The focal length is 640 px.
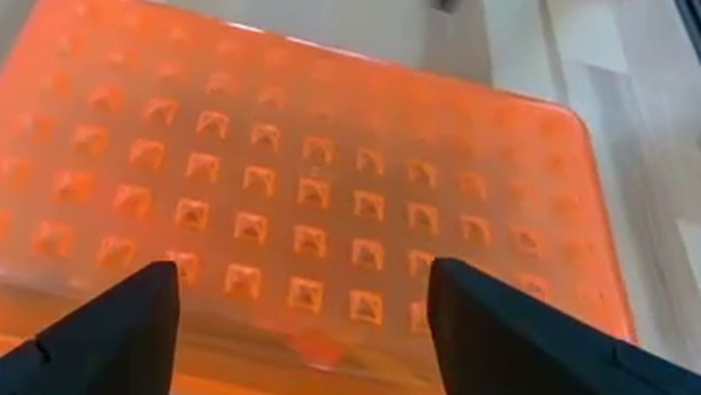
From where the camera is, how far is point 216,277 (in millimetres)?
164

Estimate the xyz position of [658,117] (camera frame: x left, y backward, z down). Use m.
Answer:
(-0.166, -0.380, -0.044)

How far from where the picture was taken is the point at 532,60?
1.231ft

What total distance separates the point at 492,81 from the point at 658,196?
0.098m

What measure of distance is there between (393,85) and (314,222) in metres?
0.068

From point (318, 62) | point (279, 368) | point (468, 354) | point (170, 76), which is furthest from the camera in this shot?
point (318, 62)

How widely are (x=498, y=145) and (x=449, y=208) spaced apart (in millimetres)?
37

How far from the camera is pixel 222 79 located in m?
0.203

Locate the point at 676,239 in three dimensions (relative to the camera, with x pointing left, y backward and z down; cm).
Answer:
(-15.0, -32.7, 2.0)

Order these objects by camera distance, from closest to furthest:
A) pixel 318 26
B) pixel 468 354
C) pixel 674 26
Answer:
pixel 468 354 < pixel 318 26 < pixel 674 26

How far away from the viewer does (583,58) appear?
39.2 centimetres

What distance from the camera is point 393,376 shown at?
0.553 ft

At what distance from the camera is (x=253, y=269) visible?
16.8 cm

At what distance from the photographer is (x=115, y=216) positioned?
0.540ft

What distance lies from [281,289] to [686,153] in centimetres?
28.4

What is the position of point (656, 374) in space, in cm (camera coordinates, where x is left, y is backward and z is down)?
(-3.1, -7.2, 1.8)

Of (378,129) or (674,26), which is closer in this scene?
(378,129)

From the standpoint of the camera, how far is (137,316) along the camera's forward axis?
0.259ft

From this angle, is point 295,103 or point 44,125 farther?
point 295,103

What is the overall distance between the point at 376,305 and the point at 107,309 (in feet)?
0.333

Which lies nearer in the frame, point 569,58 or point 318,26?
point 318,26

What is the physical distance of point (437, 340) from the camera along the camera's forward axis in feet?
0.345

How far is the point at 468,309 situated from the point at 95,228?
0.353 ft
